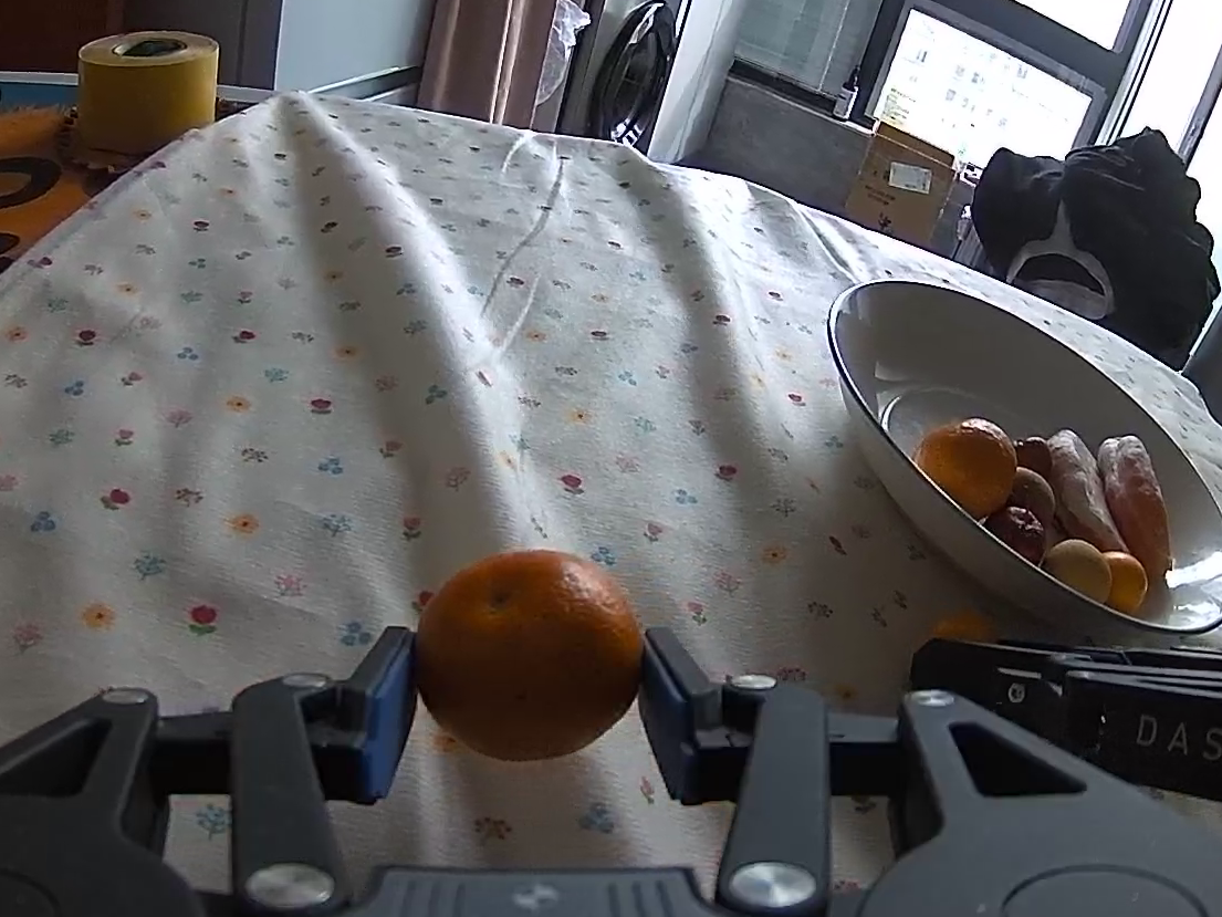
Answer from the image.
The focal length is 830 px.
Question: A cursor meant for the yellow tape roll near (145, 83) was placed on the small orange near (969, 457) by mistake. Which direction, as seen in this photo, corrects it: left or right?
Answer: Left

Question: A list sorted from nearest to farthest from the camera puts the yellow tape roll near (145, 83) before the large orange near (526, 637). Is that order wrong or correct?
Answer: Wrong

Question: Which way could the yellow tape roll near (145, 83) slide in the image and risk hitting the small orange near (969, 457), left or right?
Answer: Right

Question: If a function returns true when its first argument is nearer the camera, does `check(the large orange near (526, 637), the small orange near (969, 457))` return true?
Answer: Yes

